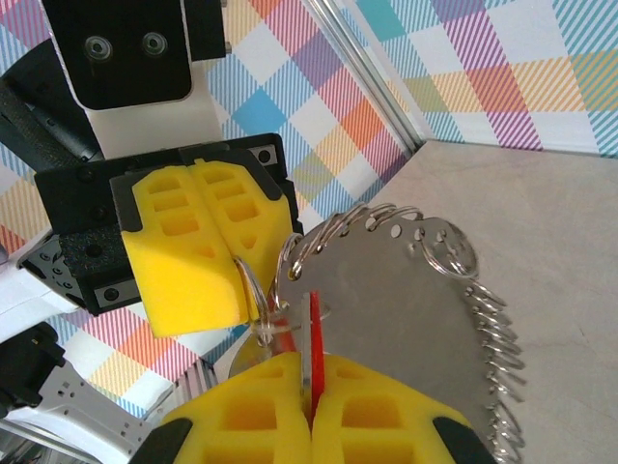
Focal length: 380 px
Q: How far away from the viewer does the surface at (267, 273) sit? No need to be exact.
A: 10 cm
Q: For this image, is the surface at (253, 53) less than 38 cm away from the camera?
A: nope
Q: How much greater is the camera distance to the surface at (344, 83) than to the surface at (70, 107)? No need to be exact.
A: 65 cm
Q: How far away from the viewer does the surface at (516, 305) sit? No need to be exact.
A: 48 cm
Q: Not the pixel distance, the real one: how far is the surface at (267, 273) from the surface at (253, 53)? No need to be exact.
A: 75 cm
